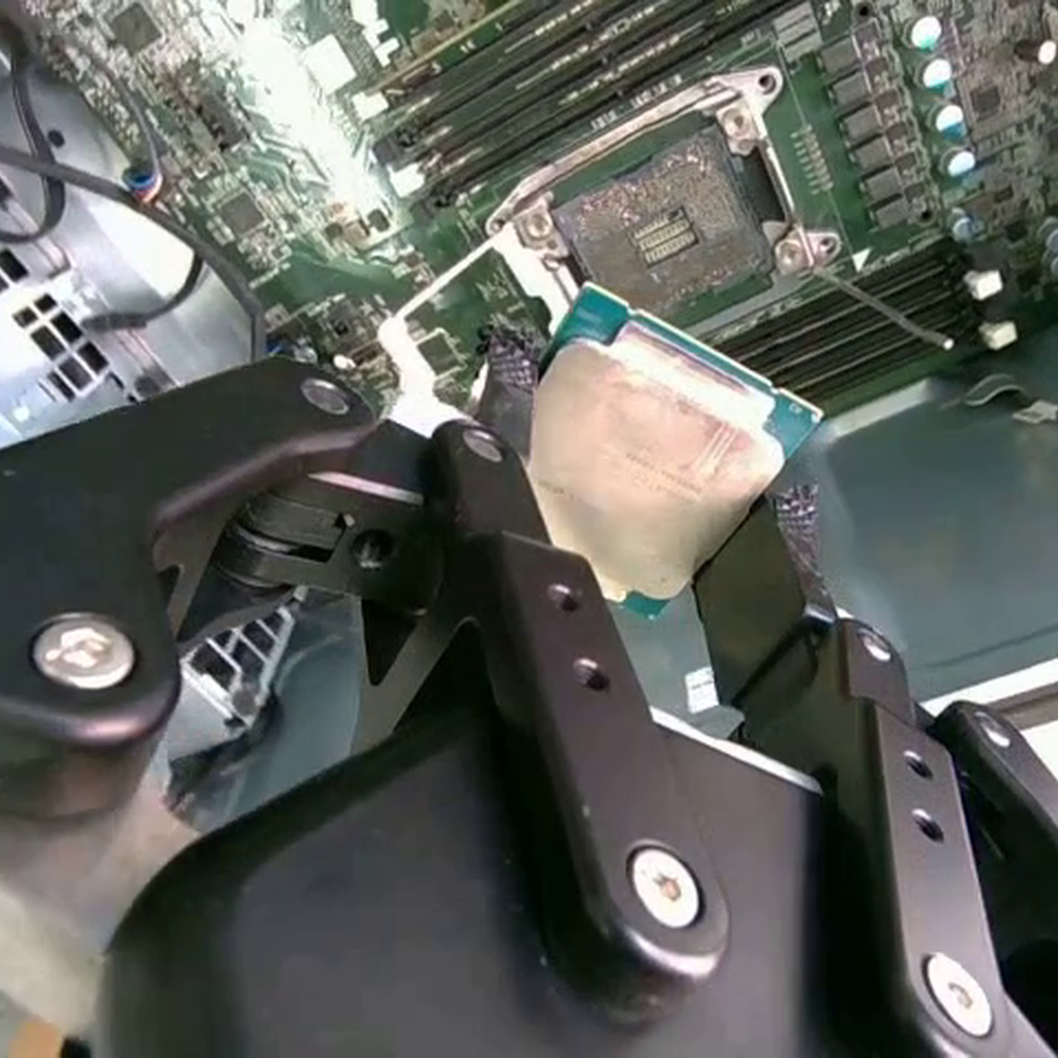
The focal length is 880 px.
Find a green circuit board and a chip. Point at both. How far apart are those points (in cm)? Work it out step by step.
Green circuit board: at (349, 142), depth ≈ 27.7 cm
Chip: at (668, 232), depth ≈ 28.8 cm
Difference in the image plane ≈ 10.6 cm
Depth difference = 28.8 − 27.7 = 1.1 cm
Distance = √(difference in the image plane² + depth difference²) = √(10.6² + 1.1²) = 10.7 cm
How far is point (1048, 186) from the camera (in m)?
0.28
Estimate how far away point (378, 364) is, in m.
0.32
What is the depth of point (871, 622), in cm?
24.6
